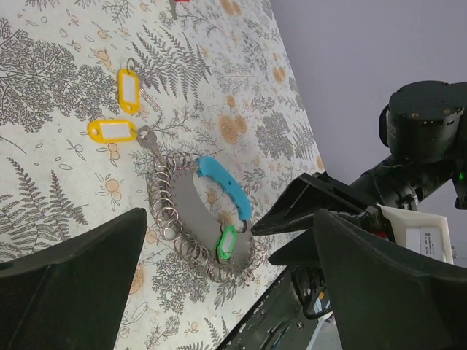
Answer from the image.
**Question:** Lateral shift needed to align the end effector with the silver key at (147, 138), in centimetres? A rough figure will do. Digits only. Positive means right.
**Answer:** -9

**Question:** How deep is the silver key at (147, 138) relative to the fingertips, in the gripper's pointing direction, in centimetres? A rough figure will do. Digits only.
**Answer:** 14

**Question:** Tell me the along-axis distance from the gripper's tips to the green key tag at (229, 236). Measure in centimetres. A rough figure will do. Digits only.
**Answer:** 9

